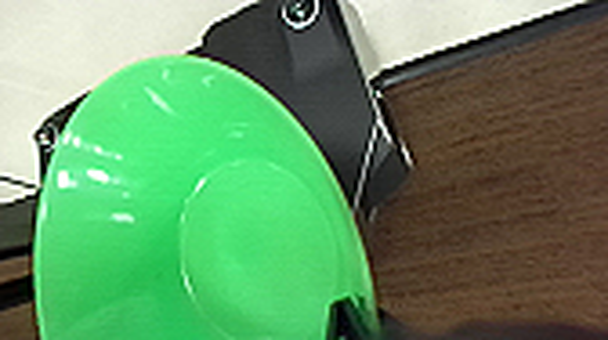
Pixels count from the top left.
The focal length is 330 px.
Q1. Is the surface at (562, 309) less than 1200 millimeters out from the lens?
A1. yes

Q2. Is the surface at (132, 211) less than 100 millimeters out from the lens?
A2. no

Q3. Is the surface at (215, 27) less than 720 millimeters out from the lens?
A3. yes

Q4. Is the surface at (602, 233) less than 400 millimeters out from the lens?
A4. no

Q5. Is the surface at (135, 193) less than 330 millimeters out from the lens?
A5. yes

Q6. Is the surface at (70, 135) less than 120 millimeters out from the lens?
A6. no

